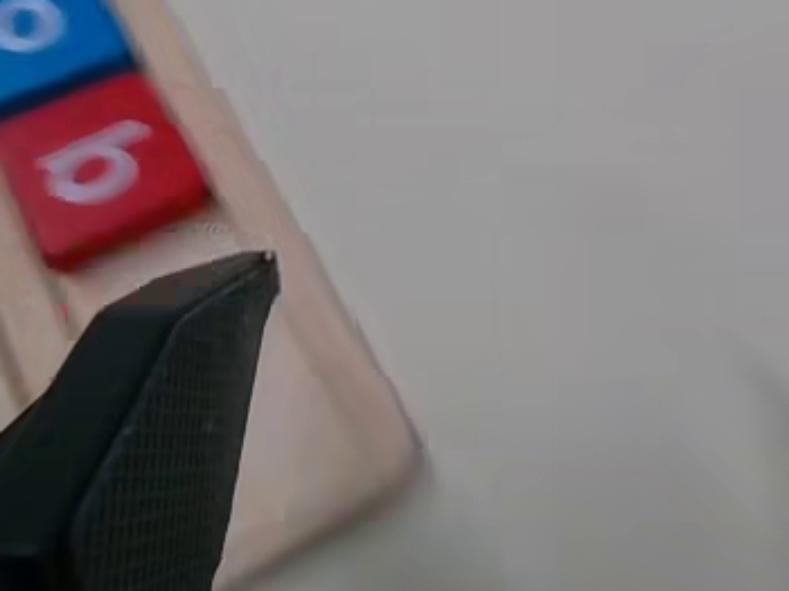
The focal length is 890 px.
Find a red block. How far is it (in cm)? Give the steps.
Location: (98, 163)
Edge pixels: (19, 203), (180, 131)
Apparent size = sqrt((180 - 19)**2 + (203 - 131)**2) = 176 px
Real size ~ 3.2 cm
Depth = focal length * real size / apparent size = 890 * 3.2 / 176 = 16.2 cm
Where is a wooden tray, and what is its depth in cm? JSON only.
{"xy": [332, 450], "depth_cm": 16.0}
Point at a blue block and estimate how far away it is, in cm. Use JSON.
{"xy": [32, 32], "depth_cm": 18.2}
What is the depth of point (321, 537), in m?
0.152
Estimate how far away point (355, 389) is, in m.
0.166
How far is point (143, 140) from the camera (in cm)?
17.5
